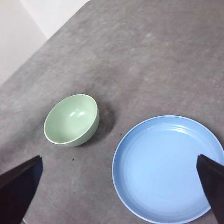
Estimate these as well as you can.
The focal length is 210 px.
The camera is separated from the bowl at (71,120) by 21.3 inches.
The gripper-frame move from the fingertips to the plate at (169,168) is 3.6 inches right, 6.6 inches down and 8.8 inches forward.
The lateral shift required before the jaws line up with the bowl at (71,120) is 4.8 inches left.
